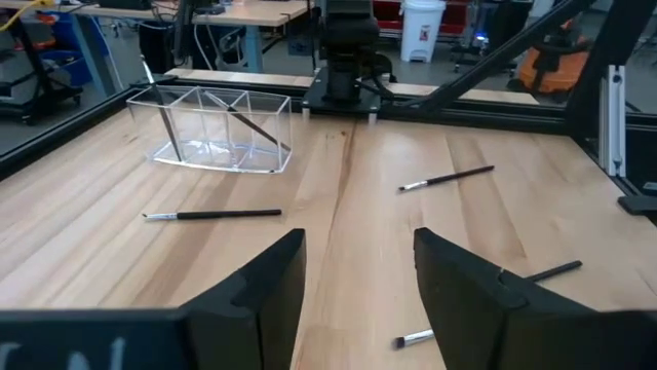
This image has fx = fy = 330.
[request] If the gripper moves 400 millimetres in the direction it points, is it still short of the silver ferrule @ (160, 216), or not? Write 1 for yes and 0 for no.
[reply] 0
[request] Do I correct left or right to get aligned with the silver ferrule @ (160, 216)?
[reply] left
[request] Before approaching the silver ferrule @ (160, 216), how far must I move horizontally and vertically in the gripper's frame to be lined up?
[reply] 185 millimetres to the left, 87 millimetres down
